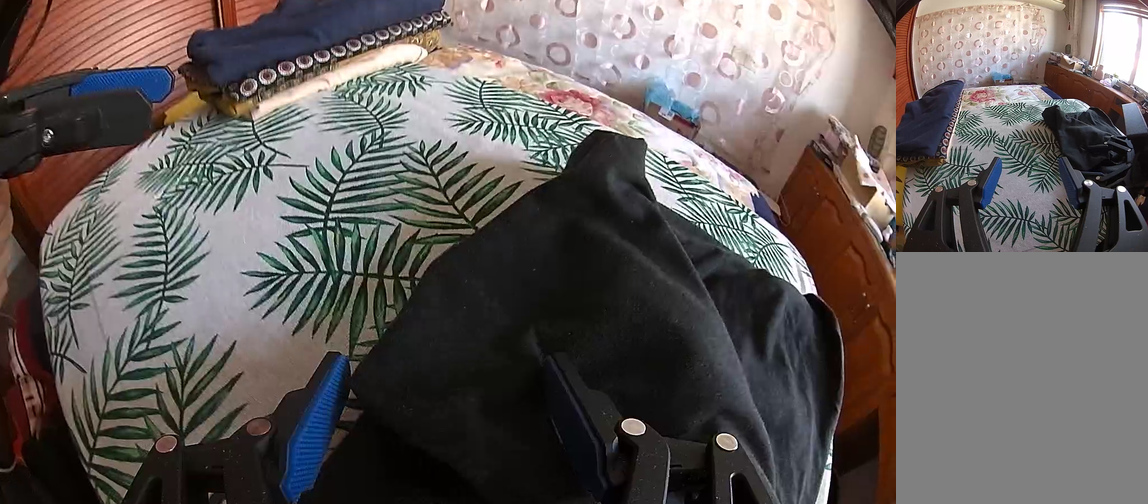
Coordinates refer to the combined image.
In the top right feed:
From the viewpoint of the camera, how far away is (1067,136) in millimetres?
277

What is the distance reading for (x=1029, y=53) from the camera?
6.071ft

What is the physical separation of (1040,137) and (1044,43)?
2.196 m

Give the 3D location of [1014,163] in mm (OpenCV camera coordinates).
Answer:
(-16, 73, 229)

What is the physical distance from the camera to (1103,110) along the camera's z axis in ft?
4.006

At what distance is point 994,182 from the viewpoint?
9.3cm

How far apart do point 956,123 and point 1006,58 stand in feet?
6.151

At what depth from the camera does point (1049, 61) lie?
2.015 metres

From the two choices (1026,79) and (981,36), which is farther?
(1026,79)

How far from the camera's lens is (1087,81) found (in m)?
1.357

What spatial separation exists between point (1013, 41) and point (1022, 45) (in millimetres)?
162

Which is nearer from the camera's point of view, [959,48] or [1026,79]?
[959,48]

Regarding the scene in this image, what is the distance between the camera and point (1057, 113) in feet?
1.031

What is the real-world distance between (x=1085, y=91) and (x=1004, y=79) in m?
1.228

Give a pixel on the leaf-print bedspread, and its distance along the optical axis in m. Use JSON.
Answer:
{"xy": [1013, 139], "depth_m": 0.284}

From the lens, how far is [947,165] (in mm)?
205

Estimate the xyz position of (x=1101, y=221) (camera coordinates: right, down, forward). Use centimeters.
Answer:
(13.5, 16.7, 12.3)

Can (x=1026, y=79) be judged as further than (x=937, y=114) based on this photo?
Yes
